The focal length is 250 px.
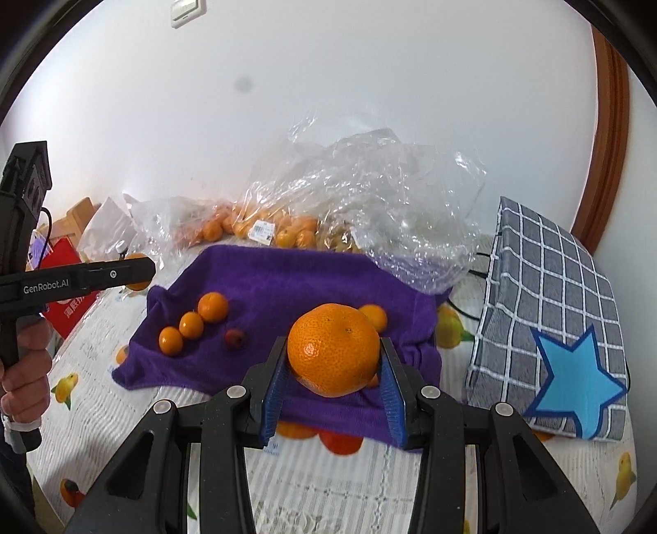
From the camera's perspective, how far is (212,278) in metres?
0.354

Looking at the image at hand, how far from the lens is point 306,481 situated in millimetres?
156

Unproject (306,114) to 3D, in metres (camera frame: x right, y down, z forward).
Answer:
(-0.048, -0.286, 0.372)

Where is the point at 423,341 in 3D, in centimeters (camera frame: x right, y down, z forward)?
(8.7, 6.0, 23.1)

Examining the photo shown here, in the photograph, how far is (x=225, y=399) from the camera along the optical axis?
2.78 inches

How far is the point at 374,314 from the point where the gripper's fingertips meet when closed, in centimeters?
13.1

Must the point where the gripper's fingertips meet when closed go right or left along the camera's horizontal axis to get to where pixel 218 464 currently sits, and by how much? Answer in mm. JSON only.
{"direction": "left", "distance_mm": 29}

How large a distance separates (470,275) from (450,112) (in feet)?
0.877

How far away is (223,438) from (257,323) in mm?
242

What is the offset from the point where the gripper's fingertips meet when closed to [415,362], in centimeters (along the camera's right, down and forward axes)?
(7.8, 4.4, 9.8)

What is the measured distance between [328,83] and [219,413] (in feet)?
1.477

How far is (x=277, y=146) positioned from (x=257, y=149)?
0.158ft

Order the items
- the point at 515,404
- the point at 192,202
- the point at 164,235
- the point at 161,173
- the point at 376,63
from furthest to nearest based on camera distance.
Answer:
the point at 161,173
the point at 192,202
the point at 164,235
the point at 376,63
the point at 515,404

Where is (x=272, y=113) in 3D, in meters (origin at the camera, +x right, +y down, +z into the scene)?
(-0.110, -0.299, 0.378)

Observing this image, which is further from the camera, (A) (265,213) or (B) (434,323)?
(A) (265,213)

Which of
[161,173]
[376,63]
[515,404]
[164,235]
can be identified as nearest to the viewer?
[515,404]

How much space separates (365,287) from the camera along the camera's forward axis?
12.59 inches

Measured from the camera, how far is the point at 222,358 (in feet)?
0.816

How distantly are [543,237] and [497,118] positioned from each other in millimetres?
212

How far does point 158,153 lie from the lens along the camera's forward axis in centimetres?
45.9

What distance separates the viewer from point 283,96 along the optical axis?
353 millimetres

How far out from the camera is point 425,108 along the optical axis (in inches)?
12.74

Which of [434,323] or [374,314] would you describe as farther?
[374,314]

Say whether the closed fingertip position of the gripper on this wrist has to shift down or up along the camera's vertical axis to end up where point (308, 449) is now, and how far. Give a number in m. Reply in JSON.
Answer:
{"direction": "down", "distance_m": 0.108}

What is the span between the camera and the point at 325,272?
0.340 m

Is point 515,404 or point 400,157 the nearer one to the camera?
point 515,404

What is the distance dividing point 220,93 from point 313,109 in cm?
19.6
